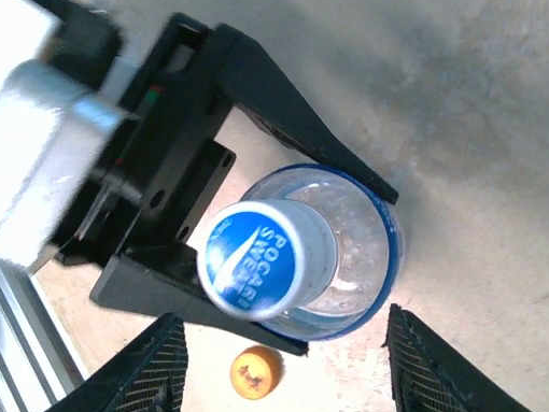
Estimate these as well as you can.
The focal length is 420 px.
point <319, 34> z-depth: 27.8 cm
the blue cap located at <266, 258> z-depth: 10.0 cm
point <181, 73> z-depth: 14.7 cm
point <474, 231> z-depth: 23.7 cm
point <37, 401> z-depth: 33.5 cm
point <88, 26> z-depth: 9.1 cm
